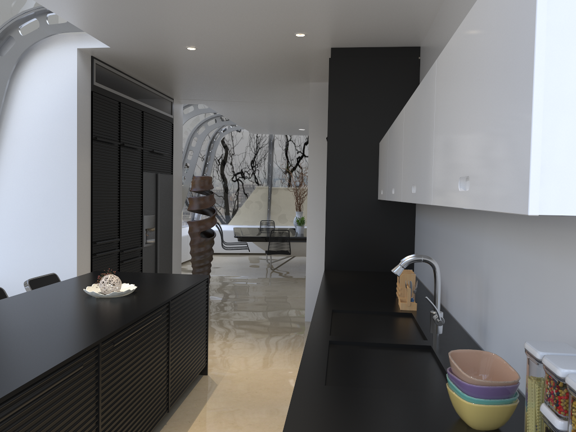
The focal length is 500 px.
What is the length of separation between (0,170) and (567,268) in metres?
5.04

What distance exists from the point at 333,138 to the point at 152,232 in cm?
315

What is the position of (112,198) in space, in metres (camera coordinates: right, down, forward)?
(-1.93, -0.19, 5.48)

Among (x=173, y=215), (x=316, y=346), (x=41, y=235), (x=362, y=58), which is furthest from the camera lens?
(x=173, y=215)

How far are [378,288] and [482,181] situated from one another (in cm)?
269

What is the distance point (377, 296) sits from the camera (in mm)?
3463

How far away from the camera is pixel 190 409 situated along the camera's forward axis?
3571mm

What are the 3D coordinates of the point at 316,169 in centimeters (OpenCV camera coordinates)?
(34, -56, 603)

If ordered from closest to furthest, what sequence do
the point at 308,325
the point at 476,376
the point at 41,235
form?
1. the point at 476,376
2. the point at 41,235
3. the point at 308,325

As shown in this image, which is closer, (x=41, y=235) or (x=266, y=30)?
(x=266, y=30)

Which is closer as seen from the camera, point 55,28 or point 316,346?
point 316,346

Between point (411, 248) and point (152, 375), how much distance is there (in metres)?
2.56

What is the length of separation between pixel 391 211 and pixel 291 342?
178 cm

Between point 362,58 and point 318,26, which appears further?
point 362,58

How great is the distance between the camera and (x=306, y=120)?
901cm

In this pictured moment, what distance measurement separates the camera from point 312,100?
19.7 feet

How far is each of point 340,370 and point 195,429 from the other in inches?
65.9

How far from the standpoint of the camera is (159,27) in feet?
13.4

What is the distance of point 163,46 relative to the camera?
4.65 metres

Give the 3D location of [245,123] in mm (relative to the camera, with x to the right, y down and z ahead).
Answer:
(-817, -1779, 9591)

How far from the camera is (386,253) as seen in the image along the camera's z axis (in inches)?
180

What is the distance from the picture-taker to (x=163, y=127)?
6.89 meters

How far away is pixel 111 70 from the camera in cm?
538
